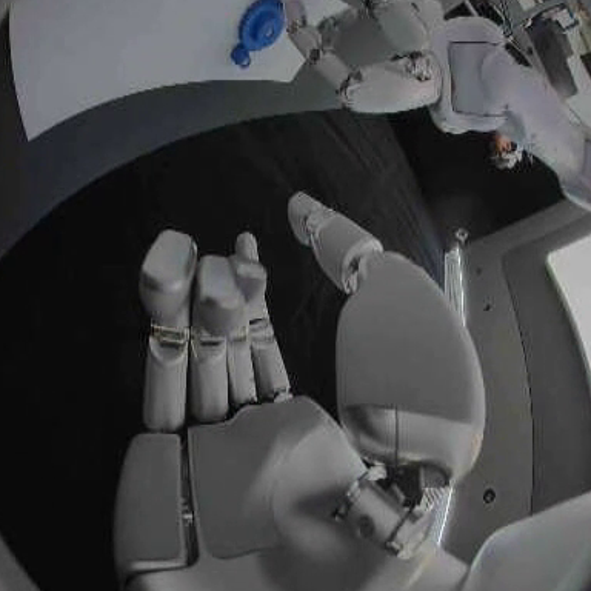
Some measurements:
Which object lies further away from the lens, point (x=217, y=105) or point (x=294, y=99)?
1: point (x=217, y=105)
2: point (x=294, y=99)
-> 2
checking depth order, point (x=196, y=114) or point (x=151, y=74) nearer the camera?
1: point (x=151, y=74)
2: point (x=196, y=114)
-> 1
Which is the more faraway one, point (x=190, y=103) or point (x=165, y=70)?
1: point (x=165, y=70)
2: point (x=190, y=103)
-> 2
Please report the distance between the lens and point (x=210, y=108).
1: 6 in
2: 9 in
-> 2
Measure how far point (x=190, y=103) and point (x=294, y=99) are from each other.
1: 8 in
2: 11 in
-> 2
